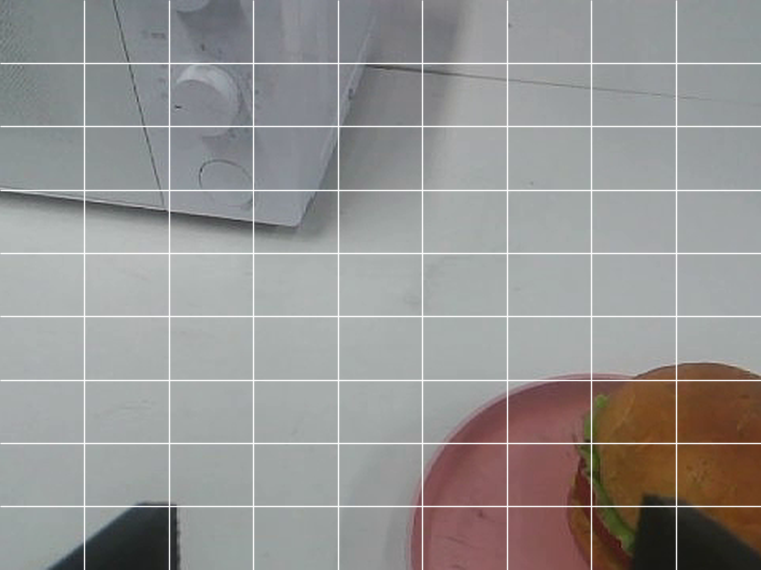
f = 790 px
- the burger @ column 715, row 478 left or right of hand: Right
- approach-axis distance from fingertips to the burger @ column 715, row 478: 6.7 inches
